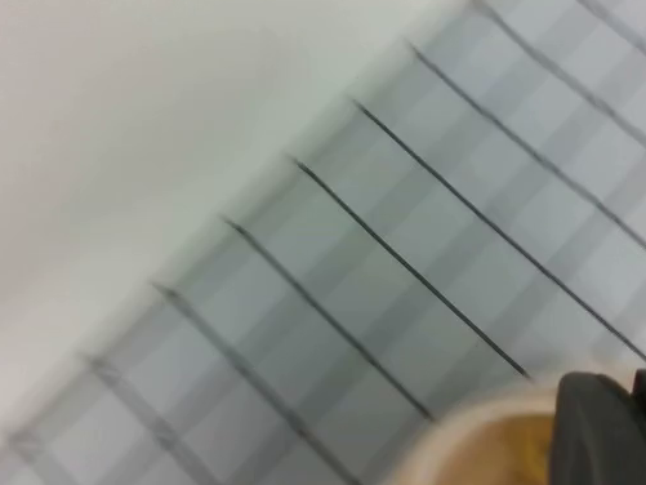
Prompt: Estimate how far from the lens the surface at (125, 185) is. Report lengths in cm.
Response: 42 centimetres.

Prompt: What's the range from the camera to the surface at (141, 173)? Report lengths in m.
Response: 0.42 metres.

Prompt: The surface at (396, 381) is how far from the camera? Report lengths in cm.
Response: 40 centimetres.

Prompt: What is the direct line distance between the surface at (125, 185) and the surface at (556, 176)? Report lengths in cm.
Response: 24 centimetres.

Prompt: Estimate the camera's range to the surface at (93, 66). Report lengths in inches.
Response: 17 inches.

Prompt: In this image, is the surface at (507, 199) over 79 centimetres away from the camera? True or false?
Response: False.

